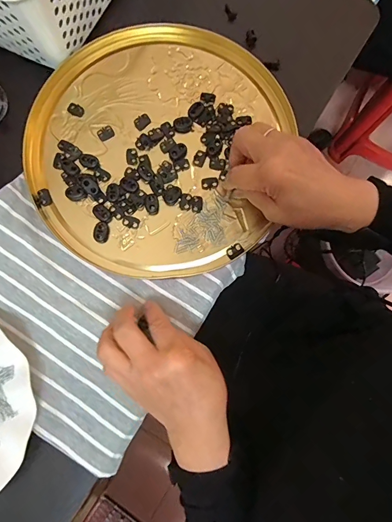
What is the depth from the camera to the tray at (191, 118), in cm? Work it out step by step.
Edges: (24, 132), (297, 132)
True span parallel to the image plane ≈ 30.6 cm
Span in the image = 297 − 24 = 273 px
Focal length ≈ 350 px
Distance from the camera = focal length × true span ÷ span in the image = 350 × 30.6 ÷ 273 = 39.2 cm
